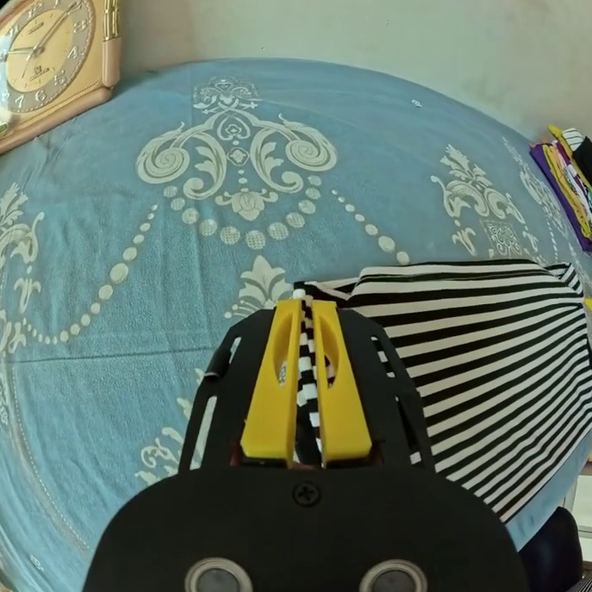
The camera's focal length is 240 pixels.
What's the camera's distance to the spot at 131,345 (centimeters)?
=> approx. 18.6 cm
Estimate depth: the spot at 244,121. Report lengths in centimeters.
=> approx. 29.7 cm
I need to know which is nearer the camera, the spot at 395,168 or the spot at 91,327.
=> the spot at 91,327
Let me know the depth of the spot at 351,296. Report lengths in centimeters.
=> approx. 23.1 cm
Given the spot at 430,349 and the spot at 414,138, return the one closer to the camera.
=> the spot at 430,349
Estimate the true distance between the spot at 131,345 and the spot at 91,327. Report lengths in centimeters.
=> approx. 5.1 cm
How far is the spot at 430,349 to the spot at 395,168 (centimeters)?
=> approx. 25.7 cm
